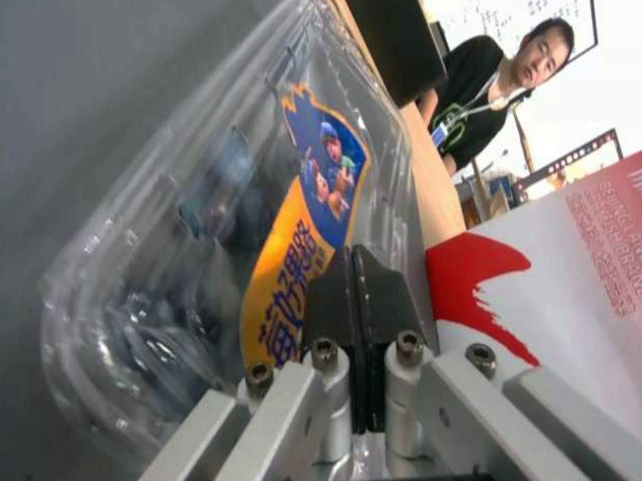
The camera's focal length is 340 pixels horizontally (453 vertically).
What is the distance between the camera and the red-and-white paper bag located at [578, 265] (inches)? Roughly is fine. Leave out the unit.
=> 11
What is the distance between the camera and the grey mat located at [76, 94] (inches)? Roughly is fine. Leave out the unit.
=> 4
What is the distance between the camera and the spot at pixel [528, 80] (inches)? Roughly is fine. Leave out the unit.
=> 64
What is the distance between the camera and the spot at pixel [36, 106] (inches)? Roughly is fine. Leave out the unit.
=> 4
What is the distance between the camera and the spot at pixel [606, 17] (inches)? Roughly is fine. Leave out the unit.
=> 85
